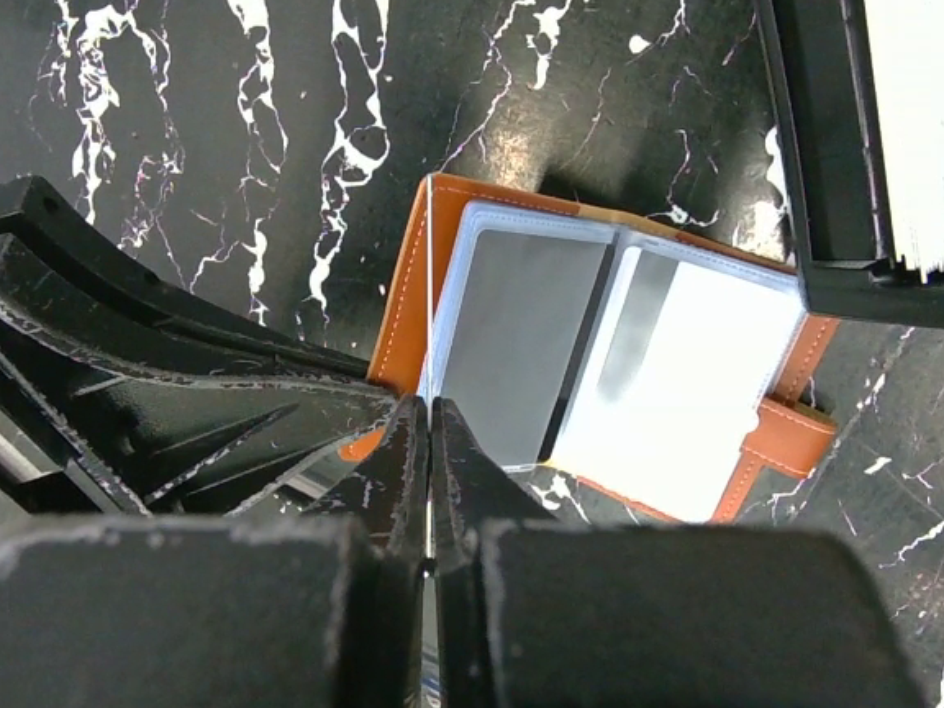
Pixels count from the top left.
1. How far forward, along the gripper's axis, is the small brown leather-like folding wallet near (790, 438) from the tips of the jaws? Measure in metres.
Close to 0.028 metres.
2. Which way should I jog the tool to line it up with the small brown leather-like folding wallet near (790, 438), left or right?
Should be right.
